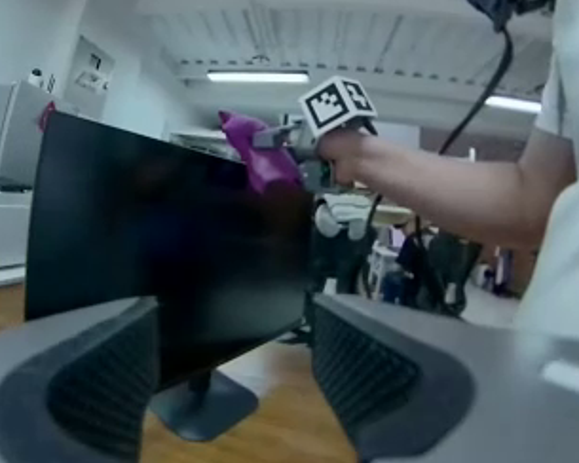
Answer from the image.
sensor-to-pixel (221, 380) distance	55.7 cm
camera depth of pixel (386, 171)	36.6 cm
pixel (257, 259) z-depth	51.0 cm
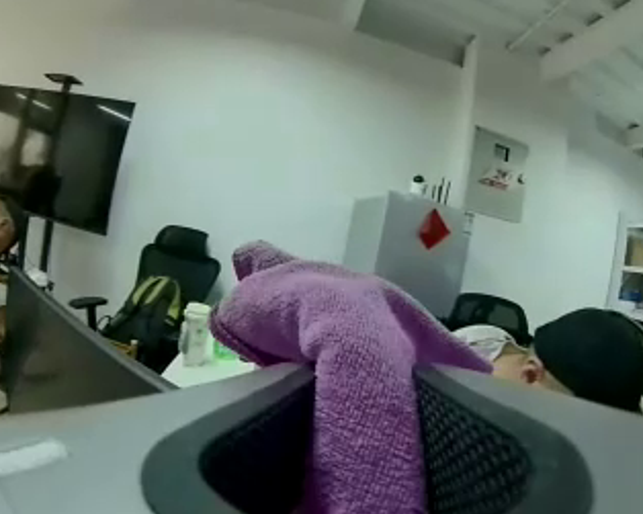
sensor-to-pixel (132, 240) distance	178.2 cm
camera depth of pixel (598, 91)	164.5 cm
pixel (453, 41) z-depth	178.5 cm
